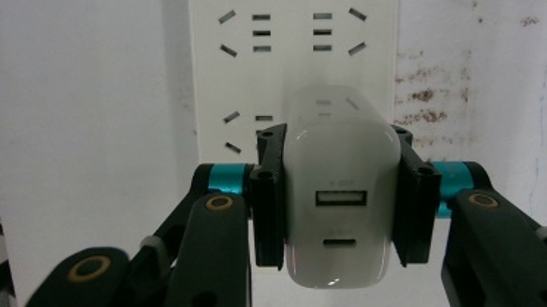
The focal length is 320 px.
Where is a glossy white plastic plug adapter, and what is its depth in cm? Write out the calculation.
Position in the image: (343, 144)
Edges: (287, 186), (394, 186)
Size in pixels = 394 - 287 = 107 px
Real size ~ 2.8 cm
Distance = focal length * real size / size in pixels = 320 * 2.8 / 107 = 8.4 cm
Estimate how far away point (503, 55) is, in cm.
15.5
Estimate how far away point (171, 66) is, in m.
0.165
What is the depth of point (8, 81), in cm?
17.2
